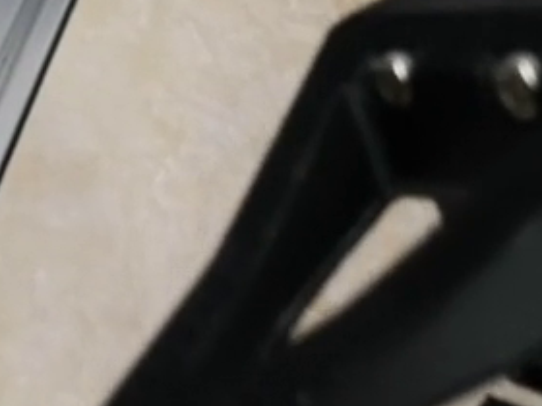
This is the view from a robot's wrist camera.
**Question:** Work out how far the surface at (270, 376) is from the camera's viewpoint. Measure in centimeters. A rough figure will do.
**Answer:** 9 cm

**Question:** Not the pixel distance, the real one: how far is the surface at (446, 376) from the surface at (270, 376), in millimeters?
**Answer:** 16 mm

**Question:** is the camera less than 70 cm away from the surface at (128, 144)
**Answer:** Yes

